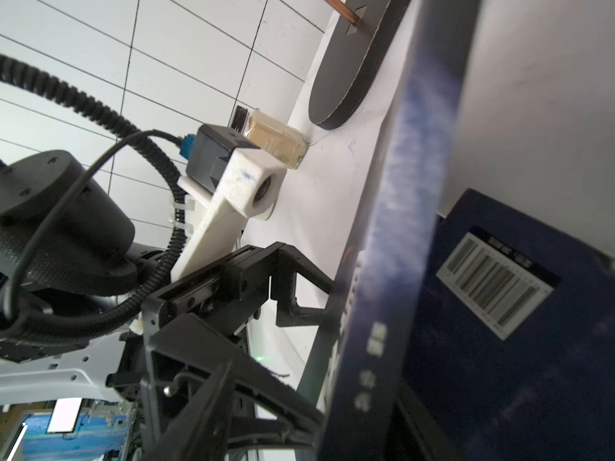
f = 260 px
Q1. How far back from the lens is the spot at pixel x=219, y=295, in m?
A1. 0.167 meters

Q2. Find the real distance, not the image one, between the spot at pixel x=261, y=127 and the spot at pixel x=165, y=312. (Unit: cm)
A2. 27.0 centimeters

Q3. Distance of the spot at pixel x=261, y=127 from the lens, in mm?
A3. 342 millimeters

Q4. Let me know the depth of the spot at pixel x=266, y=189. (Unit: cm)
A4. 14.6 centimeters

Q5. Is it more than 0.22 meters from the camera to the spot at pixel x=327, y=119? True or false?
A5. True

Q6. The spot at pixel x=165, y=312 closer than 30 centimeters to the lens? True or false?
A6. True

